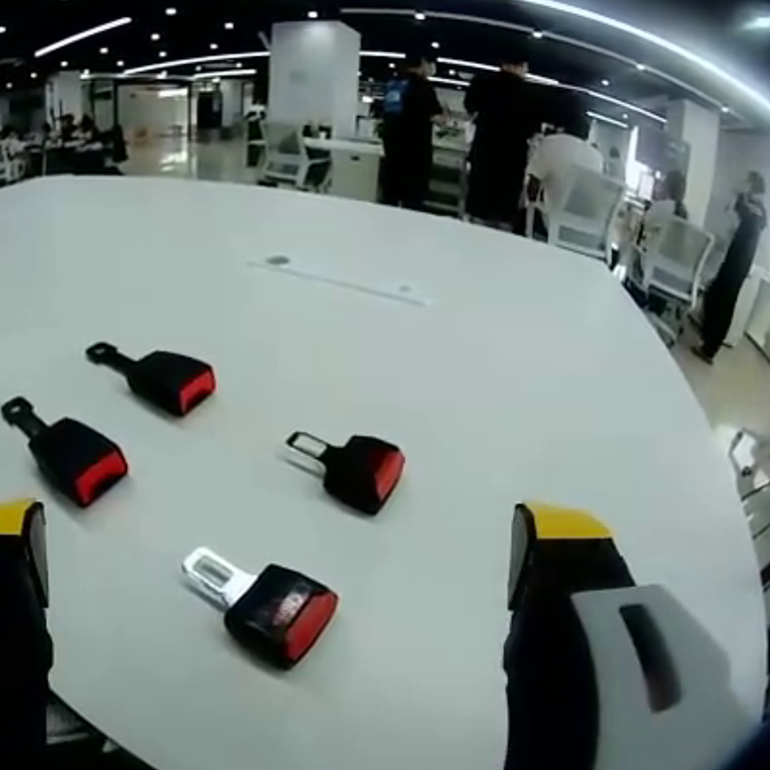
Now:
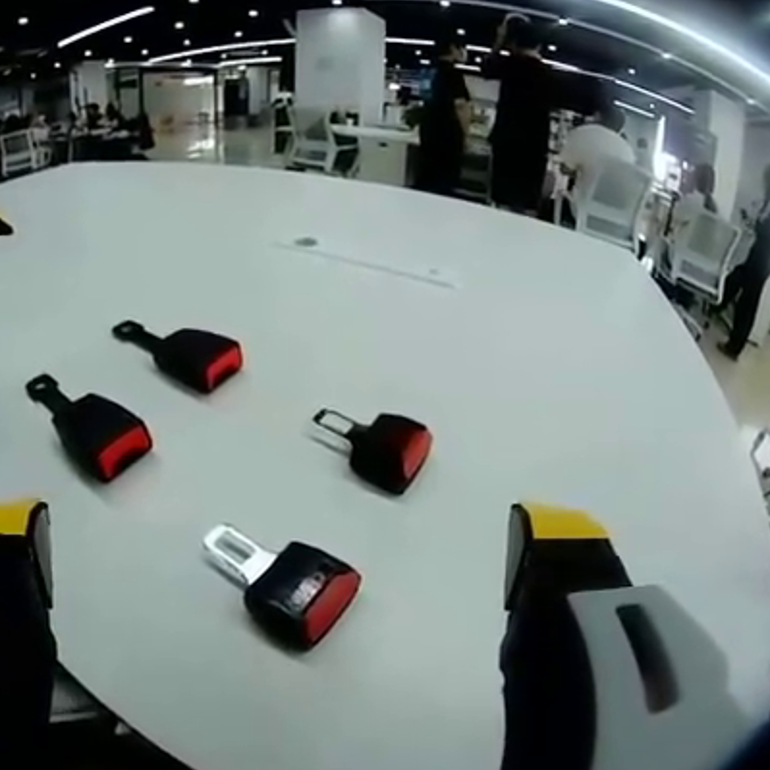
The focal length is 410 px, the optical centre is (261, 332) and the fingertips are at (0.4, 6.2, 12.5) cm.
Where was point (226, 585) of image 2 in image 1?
[206, 607]
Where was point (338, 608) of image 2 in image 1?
[317, 628]
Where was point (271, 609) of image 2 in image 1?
[250, 630]
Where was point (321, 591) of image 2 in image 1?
[300, 612]
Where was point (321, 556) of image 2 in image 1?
[298, 578]
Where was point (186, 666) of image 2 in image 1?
[170, 686]
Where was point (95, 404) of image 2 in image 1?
[71, 428]
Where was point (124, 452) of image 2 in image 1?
[101, 477]
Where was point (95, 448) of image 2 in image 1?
[72, 474]
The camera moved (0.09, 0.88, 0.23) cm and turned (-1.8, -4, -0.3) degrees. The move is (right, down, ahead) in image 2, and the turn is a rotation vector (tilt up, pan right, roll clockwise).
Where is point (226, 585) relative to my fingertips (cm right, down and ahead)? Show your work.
Match in image 1: (206, 607)
Lens distortion: too large to triangulate
Depth by eye ≈ 21.4 cm
Right of the camera ≈ -2.1 cm
Down from the camera ≈ 15.5 cm
Offset = (right, down, depth) − fingertips = (-2.1, 15.5, 21.4) − (0.4, 6.2, 12.5) = (-2.5, 9.3, 8.9) cm
Between the fingers? no
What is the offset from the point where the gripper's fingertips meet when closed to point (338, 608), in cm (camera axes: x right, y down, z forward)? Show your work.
Match in image 1: (317, 628)
Lens distortion: too large to triangulate
Depth by eye ≈ 17.9 cm
Right of the camera ≈ 4.1 cm
Down from the camera ≈ 14.8 cm
Offset = (right, down, depth) − fingertips = (4.1, 14.8, 17.9) − (0.4, 6.2, 12.5) = (3.7, 8.6, 5.4) cm
Between the fingers? no
